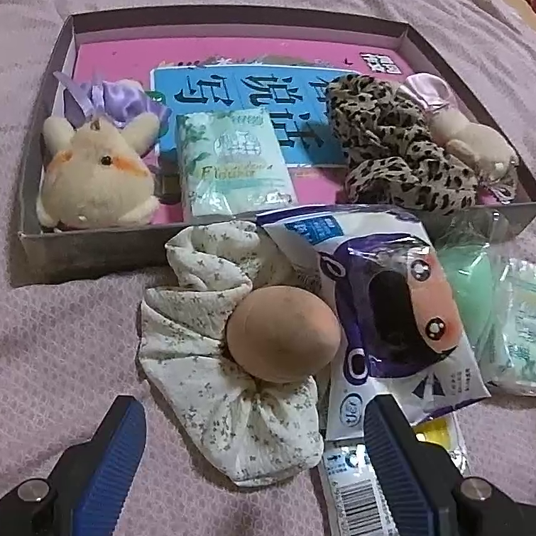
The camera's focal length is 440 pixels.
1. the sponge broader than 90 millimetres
Nope.
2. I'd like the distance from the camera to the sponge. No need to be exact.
159 millimetres.
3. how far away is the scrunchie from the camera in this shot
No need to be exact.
173 millimetres.
